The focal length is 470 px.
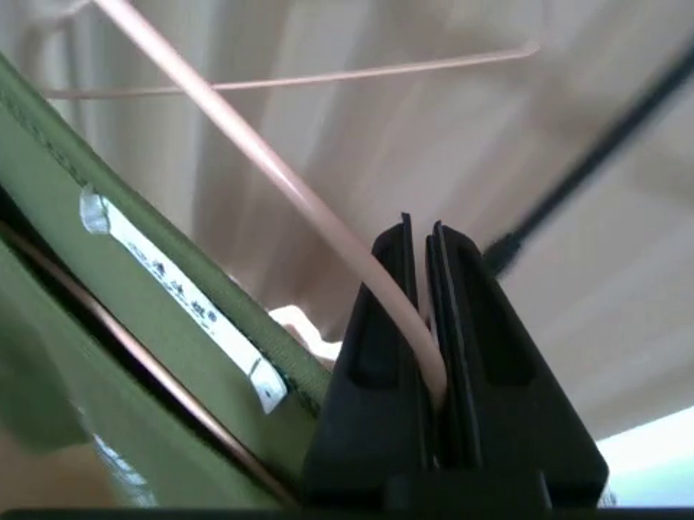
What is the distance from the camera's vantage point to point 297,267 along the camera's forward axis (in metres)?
0.99

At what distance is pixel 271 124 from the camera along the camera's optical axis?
0.71 m

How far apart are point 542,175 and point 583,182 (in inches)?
2.37

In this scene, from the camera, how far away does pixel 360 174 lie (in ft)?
2.46

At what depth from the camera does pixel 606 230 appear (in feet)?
2.40

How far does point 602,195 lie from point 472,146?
0.22m

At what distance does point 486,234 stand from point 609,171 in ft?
0.71

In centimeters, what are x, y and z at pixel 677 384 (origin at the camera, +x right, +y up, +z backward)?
(66.0, -25.0, -87.8)

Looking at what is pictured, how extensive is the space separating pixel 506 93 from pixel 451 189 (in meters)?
0.18

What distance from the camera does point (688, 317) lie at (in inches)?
29.99

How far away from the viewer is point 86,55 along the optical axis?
710 millimetres

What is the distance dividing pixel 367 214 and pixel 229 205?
26.2 cm

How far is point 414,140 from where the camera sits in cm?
67.7

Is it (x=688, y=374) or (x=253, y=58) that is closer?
(x=253, y=58)

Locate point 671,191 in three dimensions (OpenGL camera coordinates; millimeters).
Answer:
(478, 101, -649)

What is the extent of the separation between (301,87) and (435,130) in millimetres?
195

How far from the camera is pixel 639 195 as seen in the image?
2.190ft

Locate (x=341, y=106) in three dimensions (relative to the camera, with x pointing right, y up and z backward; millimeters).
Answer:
(-5, 214, -656)

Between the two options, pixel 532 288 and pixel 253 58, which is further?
pixel 532 288

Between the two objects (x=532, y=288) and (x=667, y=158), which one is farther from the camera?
(x=532, y=288)

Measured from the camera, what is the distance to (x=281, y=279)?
103.6 centimetres
